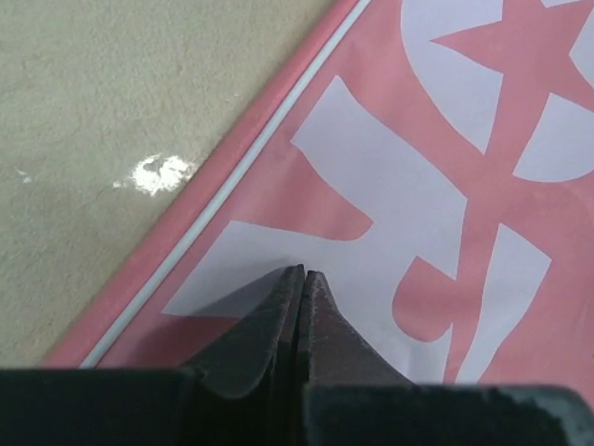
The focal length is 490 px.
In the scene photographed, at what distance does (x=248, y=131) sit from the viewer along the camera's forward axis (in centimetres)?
15.0

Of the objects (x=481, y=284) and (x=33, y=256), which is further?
(x=481, y=284)

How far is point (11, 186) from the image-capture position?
0.132 m

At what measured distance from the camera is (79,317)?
0.137 metres

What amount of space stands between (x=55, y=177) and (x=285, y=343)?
0.084m

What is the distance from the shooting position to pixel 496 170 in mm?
167

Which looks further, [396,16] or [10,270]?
[396,16]

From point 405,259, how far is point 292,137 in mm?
54

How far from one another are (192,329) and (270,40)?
9.4 centimetres

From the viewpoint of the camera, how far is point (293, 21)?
16.0 cm

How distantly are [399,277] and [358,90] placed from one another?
0.204 feet

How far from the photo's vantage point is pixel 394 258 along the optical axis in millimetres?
157

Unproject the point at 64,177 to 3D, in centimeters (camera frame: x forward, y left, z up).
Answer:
(13.6, 6.3, 1.3)

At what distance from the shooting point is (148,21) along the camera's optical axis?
144 mm

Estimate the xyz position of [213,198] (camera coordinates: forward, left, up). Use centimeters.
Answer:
(14.6, 2.4, 0.7)

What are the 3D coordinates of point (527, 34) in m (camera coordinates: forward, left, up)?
(0.168, -0.084, 0.069)

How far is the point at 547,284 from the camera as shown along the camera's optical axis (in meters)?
0.177

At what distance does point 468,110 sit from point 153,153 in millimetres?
105

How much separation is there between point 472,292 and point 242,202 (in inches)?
3.35

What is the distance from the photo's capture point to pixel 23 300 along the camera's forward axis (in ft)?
0.434
